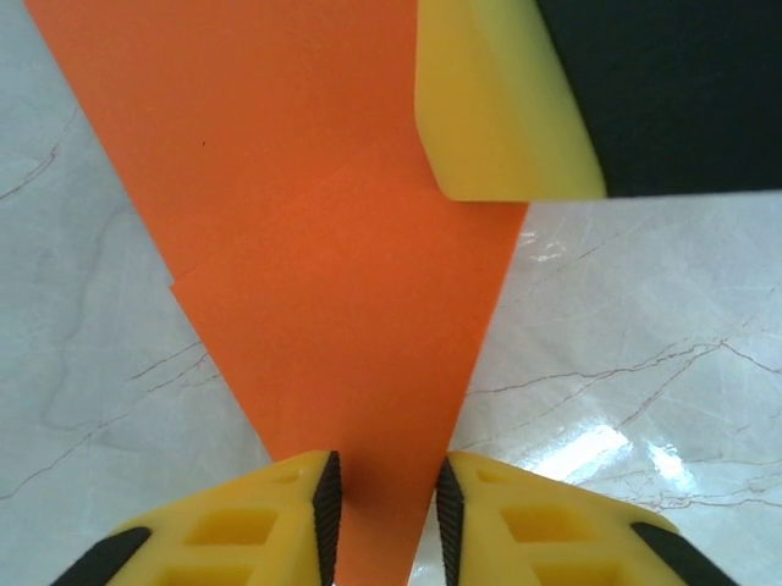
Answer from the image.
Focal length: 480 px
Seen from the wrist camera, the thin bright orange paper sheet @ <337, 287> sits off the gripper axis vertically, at 31 millimeters up.
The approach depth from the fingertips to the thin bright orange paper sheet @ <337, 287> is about 20 millimeters.
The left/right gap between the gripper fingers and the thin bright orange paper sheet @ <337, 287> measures 10 millimeters to the left.
